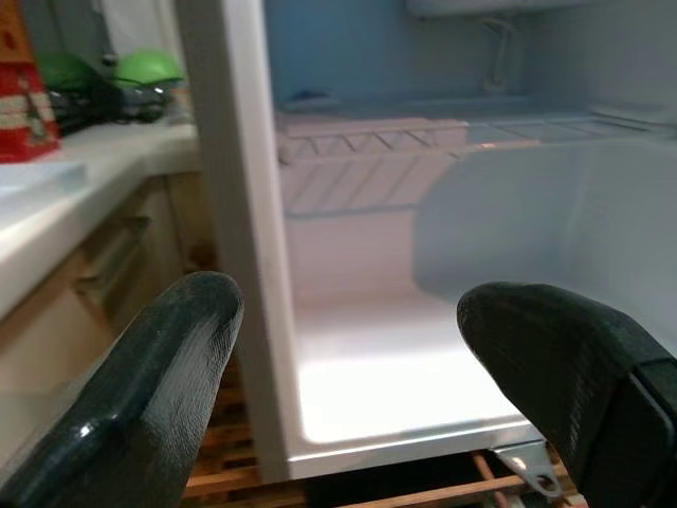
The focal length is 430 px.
(1) For this image, determine the depth of pixel (363, 166). (in meters)
Solution: about 0.422 m
(2) Figure out the depth difference between pixel (51, 18) and the closer pixel (31, 123)
(in meters)
Solution: about 0.269 m
(3) Any idea how far pixel (363, 166) is from pixel (31, 123), in meters?
Solution: about 0.504 m
(4) Would you say pixel (201, 414) sits under 0.2 m away from the camera? Return a boolean.
Solution: true
(5) Say which is nearer to the lens: pixel (427, 373) or pixel (75, 176).
Solution: pixel (427, 373)
(6) how far away is pixel (332, 402) from the camera in this shot
(in meters)
Solution: about 0.345 m
(7) Please give distance of pixel (75, 176) from pixel (332, 402). (in meters)
Solution: about 0.365 m
